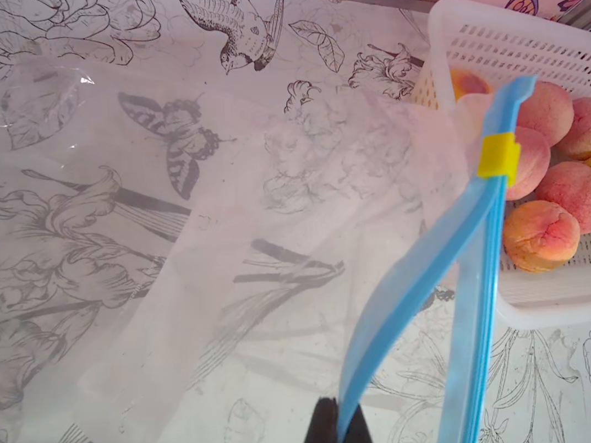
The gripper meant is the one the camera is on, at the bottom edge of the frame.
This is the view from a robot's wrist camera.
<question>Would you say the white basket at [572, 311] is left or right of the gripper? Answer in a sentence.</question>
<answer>Relative to the end effector, the white basket at [572, 311] falls on the right.</answer>
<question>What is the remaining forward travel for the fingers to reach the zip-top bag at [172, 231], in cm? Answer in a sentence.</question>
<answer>In the pointing direction, the distance still to close between the jaws and the zip-top bag at [172, 231] is 18.7 centimetres.</answer>
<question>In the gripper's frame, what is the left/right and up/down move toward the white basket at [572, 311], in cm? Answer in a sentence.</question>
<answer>Move the gripper 17.8 centimetres to the right and 10.4 centimetres down.</answer>
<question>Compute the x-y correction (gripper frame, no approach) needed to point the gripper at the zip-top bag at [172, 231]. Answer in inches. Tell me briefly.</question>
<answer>It's 5.1 inches to the left and 2.1 inches down.</answer>
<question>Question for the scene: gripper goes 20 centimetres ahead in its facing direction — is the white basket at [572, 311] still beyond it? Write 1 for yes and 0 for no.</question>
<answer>0</answer>
